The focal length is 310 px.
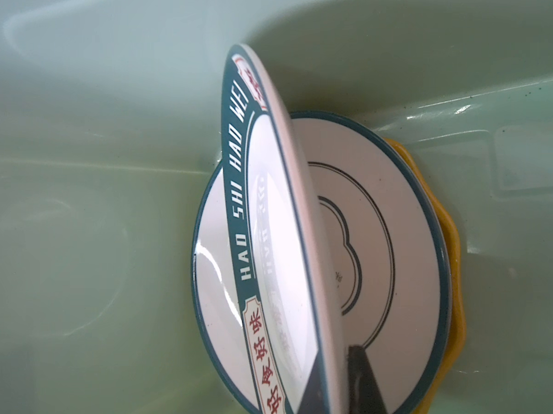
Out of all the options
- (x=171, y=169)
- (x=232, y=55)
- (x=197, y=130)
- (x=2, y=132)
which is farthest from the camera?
(x=171, y=169)

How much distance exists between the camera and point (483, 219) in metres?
0.16

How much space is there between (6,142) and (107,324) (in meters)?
0.11

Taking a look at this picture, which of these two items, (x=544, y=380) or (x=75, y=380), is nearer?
(x=544, y=380)

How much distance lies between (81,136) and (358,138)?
0.533 ft

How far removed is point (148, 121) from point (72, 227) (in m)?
0.07

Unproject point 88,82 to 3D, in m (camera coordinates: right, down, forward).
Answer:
(-0.092, -0.060, 0.175)

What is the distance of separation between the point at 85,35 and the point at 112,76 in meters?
0.03

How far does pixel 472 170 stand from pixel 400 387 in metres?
0.12

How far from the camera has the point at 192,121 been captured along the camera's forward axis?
22.0 cm

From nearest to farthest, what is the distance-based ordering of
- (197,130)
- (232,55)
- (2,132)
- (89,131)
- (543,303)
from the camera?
(232,55) < (543,303) < (2,132) < (89,131) < (197,130)

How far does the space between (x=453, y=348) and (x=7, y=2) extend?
230 mm

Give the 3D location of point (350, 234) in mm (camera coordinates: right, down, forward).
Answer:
(41, 14, 162)

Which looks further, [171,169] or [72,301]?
[171,169]

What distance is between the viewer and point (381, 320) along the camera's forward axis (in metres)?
0.15

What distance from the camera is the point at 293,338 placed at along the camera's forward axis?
0.15 metres

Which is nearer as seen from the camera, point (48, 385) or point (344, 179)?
point (344, 179)

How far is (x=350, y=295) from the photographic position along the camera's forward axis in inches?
6.37

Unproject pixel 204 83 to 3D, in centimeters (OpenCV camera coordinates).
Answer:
(-3.6, -6.2, 17.1)

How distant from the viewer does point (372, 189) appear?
0.506ft

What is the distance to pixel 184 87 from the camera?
177 mm

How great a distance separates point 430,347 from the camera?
0.14 m

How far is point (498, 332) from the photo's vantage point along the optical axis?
0.511ft
